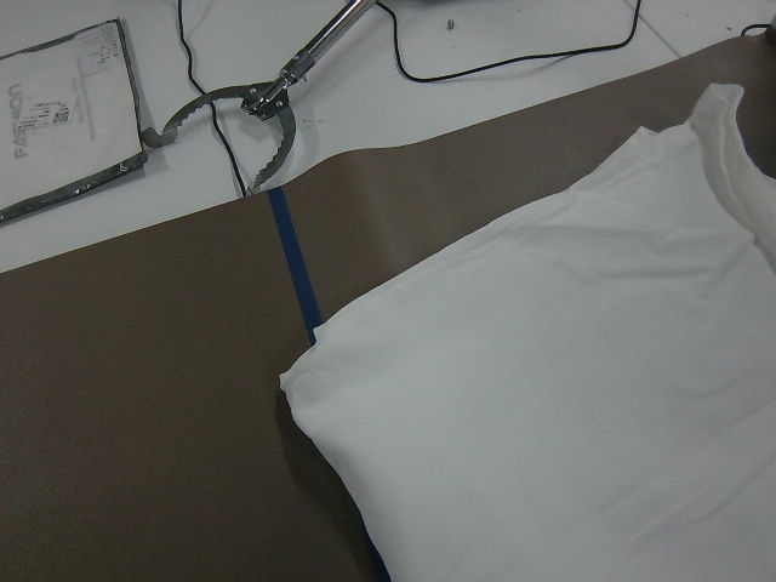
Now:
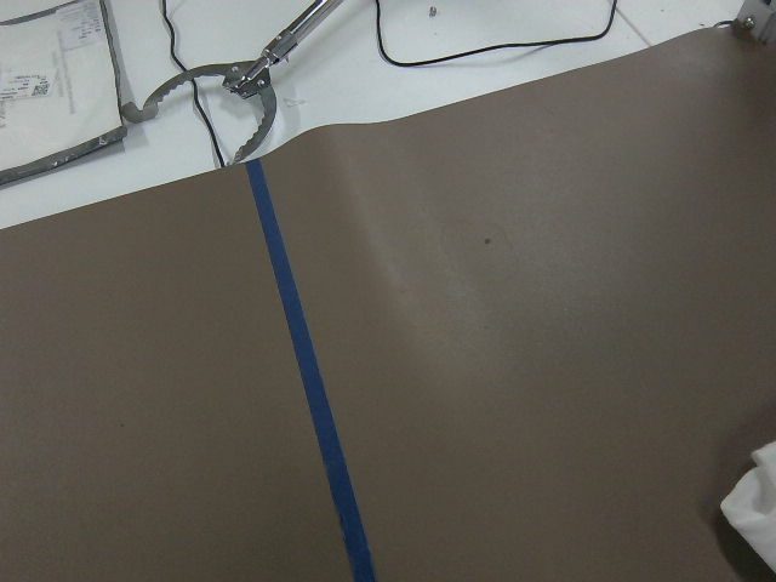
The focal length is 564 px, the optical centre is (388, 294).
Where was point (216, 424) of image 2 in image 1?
[245, 467]
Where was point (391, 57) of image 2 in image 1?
[409, 73]
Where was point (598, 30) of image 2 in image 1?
[620, 39]
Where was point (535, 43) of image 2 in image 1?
[555, 53]
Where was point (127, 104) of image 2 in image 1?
[147, 130]
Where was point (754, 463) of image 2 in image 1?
out of view
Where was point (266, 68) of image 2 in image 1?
[284, 89]
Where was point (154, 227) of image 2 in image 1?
[177, 260]
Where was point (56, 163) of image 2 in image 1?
[78, 190]
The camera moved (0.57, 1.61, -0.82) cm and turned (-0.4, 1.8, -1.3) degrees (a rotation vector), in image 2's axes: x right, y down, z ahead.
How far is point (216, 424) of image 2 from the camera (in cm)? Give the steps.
Same point in image 1: (245, 467)
Lens distortion: small
Corrected for the turn = (245, 467) rotated by (0.4, -1.8, 1.3) degrees = (222, 461)
Disparity in y = 461 - 424 = 37 px
Pixels from centre = 461 - 294 = 167 px
Depth = (focal length * move down - pixels from centre * move ahead) / disparity = (564 * 1.61 - 167 * (-0.82)) / 37 = (908.04 - (-136.94)) / 37 = 1044.98 / 37 = 28.2 cm
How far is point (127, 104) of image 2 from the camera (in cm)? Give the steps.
Same point in image 1: (147, 130)
Lens distortion: small
Corrected for the turn = (147, 130) rotated by (0.4, -1.8, 1.3) degrees = (129, 118)
Disparity in y = 118 - 104 = 14 px
Pixels from centre = 118 - 294 = -176 px
Depth = (focal length * move down - pixels from centre * move ahead) / disparity = (564 * 1.61 - (-176) * (-0.82)) / 14 = (908.04 - 144.32) / 14 = 763.72 / 14 = 54.6 cm
